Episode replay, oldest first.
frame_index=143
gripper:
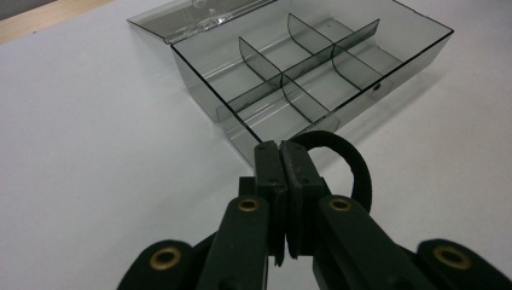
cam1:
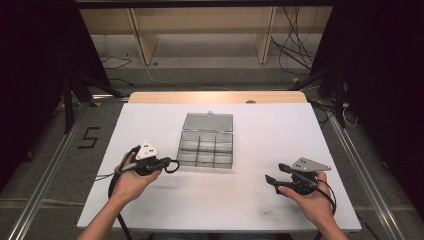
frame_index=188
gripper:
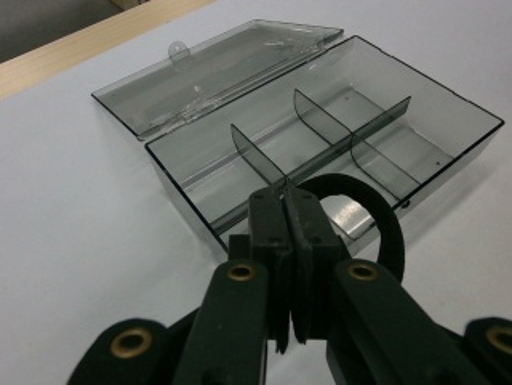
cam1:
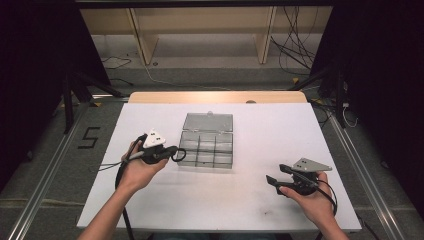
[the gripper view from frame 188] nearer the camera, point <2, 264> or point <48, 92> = Point <2, 264>.
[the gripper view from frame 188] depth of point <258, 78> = 24.3 cm.
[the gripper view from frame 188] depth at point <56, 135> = 27.5 cm.
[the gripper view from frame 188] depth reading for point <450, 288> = 20.0 cm.
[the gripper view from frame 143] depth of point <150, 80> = 23.9 cm.
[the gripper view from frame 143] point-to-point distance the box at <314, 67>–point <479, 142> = 14.2 cm.
